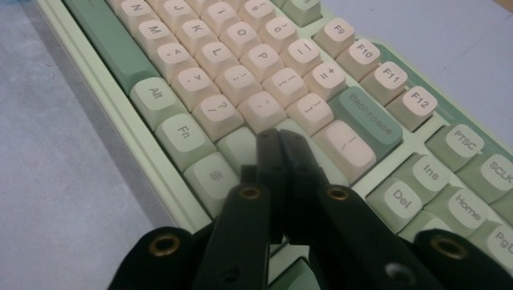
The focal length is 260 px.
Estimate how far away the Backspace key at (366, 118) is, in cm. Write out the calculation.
Real span ≈ 3.5 cm
Endpoints: (342, 92), (393, 149)
Span in pixels = sqrt((393 - 342)^2 + (149 - 92)^2) = 76 px
Depth = focal length * real span / span in pixels = 260 * 3.5 / 76 = 12.0 cm
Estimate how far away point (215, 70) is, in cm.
12.9
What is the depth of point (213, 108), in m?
0.116
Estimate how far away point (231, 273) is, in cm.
5.0
